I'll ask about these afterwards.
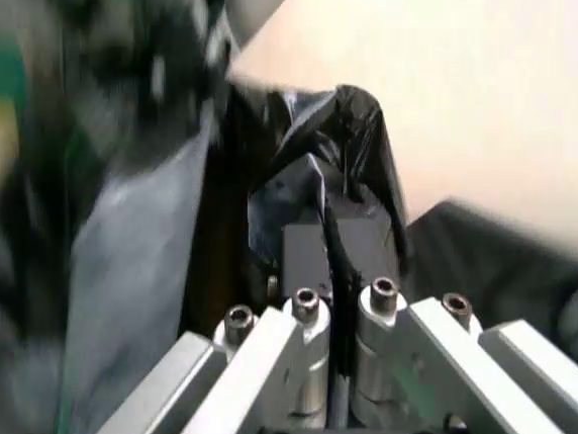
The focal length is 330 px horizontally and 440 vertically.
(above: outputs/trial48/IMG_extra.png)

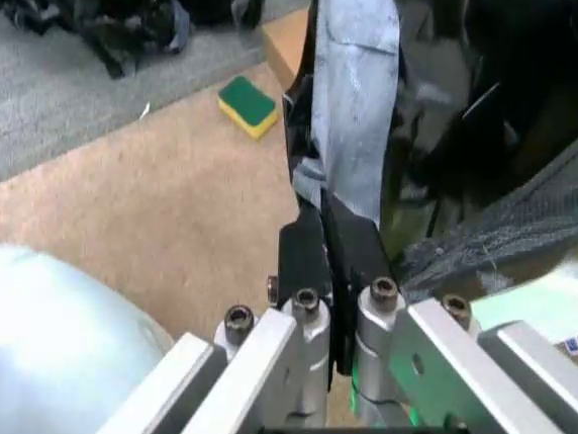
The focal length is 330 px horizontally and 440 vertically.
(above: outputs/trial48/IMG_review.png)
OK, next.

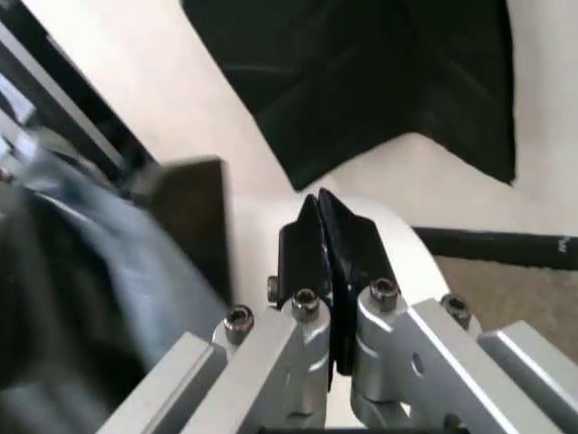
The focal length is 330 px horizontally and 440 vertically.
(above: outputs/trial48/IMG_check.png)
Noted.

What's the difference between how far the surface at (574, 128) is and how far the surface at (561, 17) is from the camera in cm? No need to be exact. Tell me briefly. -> Around 5 centimetres deeper.
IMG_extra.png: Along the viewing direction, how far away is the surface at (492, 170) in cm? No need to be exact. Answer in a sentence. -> It's 41 centimetres away.
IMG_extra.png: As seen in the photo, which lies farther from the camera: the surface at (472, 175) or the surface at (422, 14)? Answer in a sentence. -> The surface at (422, 14) is more distant.
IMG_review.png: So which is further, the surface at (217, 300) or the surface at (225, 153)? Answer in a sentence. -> The surface at (225, 153) lies farther out.
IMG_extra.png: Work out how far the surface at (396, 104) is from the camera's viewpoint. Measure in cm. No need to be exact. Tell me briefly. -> About 50 centimetres.
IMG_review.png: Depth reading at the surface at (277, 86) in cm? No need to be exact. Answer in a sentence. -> It's about 68 centimetres away.
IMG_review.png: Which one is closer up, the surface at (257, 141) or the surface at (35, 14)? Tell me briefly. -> Looks like the surface at (257, 141).
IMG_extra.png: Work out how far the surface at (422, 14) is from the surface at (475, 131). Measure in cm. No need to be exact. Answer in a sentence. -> It's about 16 centimetres.
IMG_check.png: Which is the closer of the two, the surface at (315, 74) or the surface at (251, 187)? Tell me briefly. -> Looks like the surface at (315, 74).
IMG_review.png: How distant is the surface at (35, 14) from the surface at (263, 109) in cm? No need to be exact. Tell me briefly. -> About 59 centimetres apart.
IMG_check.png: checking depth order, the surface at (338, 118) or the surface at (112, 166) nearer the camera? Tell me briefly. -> Going with the surface at (338, 118).
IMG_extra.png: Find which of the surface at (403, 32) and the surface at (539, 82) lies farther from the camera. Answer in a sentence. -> The surface at (403, 32) sits farther back.
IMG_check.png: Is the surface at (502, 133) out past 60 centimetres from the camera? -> no
